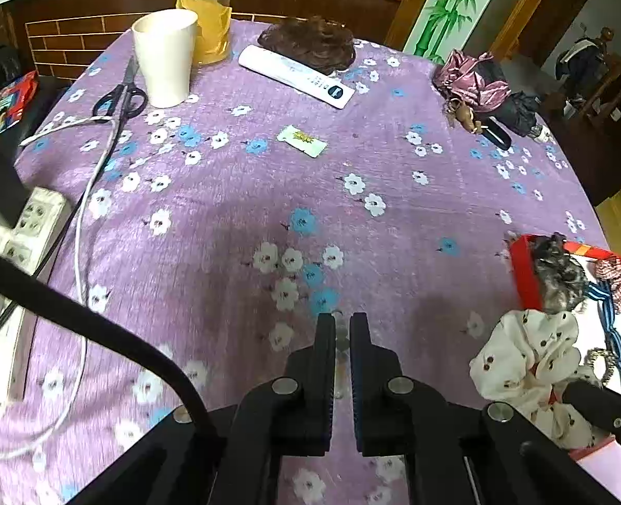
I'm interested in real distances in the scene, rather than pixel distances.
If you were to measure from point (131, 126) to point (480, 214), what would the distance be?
0.422 m

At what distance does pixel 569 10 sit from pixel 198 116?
5050mm

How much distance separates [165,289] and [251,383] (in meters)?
0.097

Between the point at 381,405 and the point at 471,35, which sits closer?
the point at 381,405

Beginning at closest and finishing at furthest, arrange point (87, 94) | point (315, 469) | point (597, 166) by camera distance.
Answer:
point (315, 469) → point (87, 94) → point (597, 166)

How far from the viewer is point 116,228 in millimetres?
243

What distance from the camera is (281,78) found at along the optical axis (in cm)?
37.1

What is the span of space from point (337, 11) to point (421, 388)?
0.730 m

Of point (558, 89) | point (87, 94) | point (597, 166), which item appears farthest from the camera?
point (558, 89)

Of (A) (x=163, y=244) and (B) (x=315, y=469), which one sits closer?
(B) (x=315, y=469)

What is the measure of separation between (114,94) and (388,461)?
0.478 meters

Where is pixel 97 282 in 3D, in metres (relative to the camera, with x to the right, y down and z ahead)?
(-0.175, 0.026, 0.220)

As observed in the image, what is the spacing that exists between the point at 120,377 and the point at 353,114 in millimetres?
378

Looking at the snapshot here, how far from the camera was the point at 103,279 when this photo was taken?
22.3 cm

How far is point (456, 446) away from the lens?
0.055 m

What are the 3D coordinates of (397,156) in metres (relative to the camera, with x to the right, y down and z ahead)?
(0.102, -0.114, 0.357)

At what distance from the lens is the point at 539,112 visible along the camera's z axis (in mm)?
2143

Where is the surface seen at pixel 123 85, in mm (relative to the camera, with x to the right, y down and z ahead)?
(-247, -208, 320)

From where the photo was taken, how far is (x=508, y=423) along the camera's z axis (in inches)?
2.30

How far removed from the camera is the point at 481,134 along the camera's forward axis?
433 mm

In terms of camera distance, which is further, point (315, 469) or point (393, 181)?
point (393, 181)

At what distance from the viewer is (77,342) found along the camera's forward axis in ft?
0.638

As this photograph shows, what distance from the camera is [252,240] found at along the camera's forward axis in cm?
26.7
